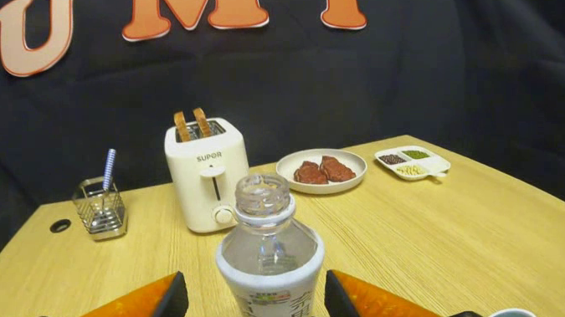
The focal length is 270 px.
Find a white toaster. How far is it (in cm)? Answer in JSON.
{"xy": [206, 157], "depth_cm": 38.4}
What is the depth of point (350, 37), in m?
0.69
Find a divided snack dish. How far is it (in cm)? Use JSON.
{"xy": [411, 161], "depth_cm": 59.5}
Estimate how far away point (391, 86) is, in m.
0.79
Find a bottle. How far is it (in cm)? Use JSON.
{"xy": [269, 253], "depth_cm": 13.1}
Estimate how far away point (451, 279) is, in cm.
27.4
